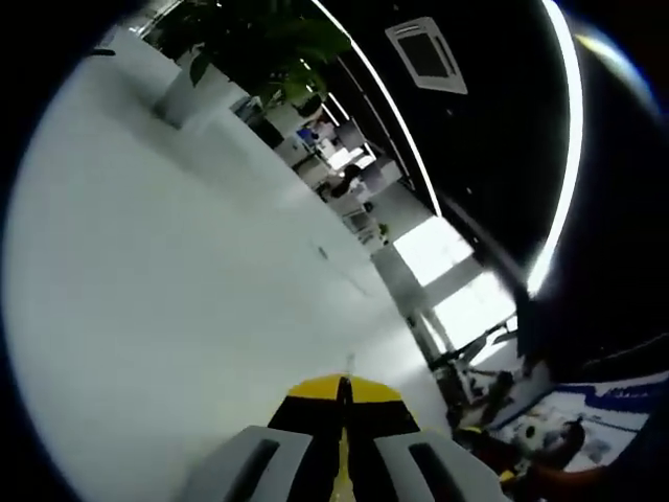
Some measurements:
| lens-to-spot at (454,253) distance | 16.4ft. |
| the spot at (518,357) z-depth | 3.3ft. |
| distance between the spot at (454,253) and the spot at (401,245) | 4.6ft. |
